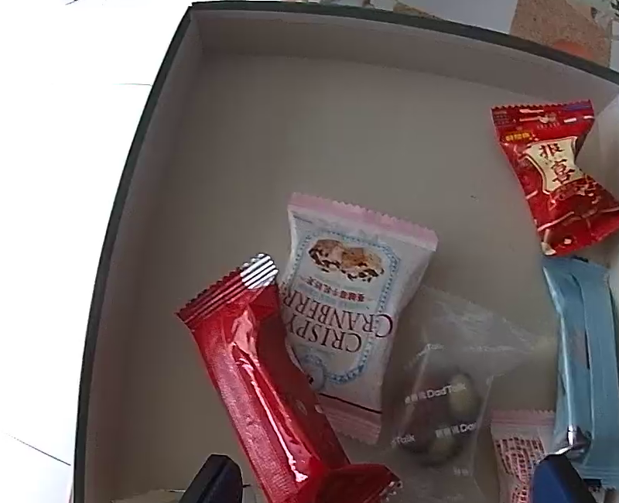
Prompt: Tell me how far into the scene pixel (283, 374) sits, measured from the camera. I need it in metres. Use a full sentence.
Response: From the viewpoint of this photo, pixel (283, 374) is 0.154 metres away.

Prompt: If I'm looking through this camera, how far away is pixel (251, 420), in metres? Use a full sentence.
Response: The estimated depth of pixel (251, 420) from the camera is 0.146 metres.

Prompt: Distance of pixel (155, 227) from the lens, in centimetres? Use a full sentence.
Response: In camera coordinates, pixel (155, 227) has a depth of 20.9 centimetres.

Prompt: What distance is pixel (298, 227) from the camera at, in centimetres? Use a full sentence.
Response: Looking through the camera, pixel (298, 227) is about 18.7 centimetres away.

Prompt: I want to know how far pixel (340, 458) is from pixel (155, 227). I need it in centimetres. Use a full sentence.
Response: As the crow flies, pixel (340, 458) to pixel (155, 227) is 13.1 centimetres.

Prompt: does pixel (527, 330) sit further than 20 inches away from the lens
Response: No

